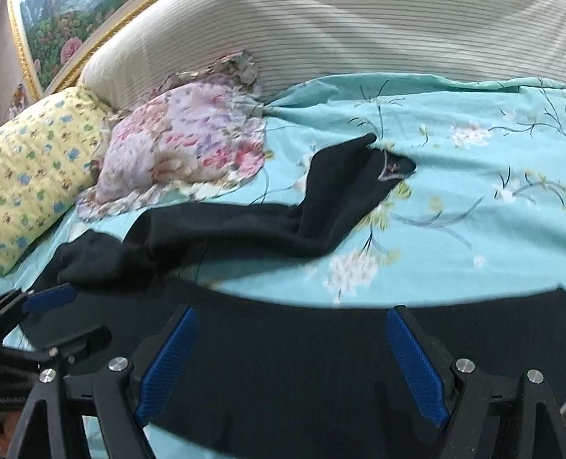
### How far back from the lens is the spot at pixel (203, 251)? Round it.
32 centimeters

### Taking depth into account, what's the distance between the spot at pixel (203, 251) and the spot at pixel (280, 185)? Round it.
14 centimeters

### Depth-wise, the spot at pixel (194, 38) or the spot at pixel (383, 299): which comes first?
the spot at pixel (383, 299)

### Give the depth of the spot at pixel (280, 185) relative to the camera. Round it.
38 centimeters

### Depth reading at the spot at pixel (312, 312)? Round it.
20 centimeters

